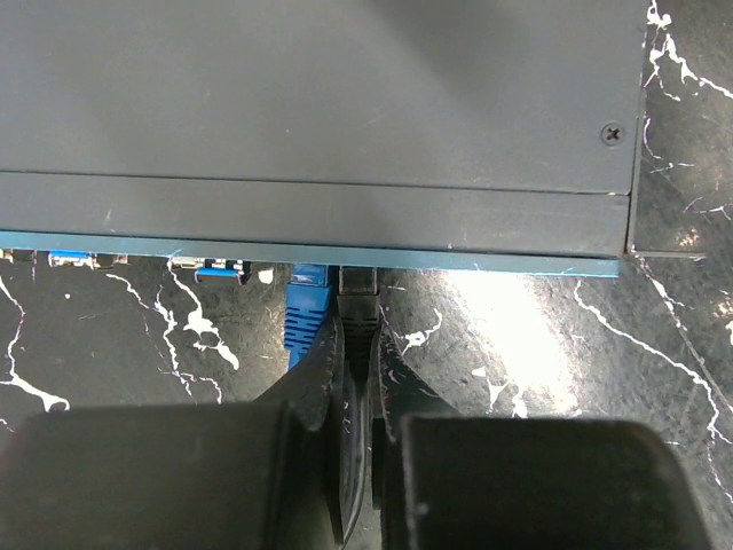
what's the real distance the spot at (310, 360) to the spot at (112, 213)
0.065 m
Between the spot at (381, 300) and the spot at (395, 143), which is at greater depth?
the spot at (381, 300)
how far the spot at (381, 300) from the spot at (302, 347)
0.034 m
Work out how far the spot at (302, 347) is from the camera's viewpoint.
0.139 m
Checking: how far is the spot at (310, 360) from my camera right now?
0.108 m
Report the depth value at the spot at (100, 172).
0.115 m
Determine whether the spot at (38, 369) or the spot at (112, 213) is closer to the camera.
the spot at (112, 213)
